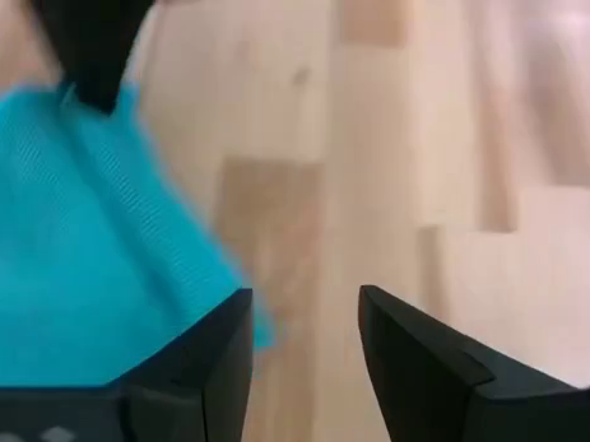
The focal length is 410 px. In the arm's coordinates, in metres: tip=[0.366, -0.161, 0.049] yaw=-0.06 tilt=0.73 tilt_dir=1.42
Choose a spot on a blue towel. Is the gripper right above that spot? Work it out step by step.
Blue towel: at (71, 266)
Going straight down, the gripper lands at: (280, 335)
Offset right in the image ~ -0.086 m
Offset up in the image ~ 0.028 m
Image right, in the arm's axes = (cos(yaw), sin(yaw)) = (cos(-0.06), sin(-0.06)) = (0.998, -0.060)
Image up, in the arm's axes = (-sin(yaw), cos(yaw)) = (0.060, 0.998)
Move = offset right * image right + offset up * image up = -0.086 * (0.998, -0.060) + 0.028 * (0.060, 0.998) = (-0.084, 0.033) m
Target = tip + move = (0.366, -0.161) + (-0.084, 0.033) = (0.282, -0.128) m
Distance to move = sqrt((-0.084)**2 + 0.033**2) = 0.090 m
Lined up (within 0.02 m)? 0.090 >= 0.02, so no
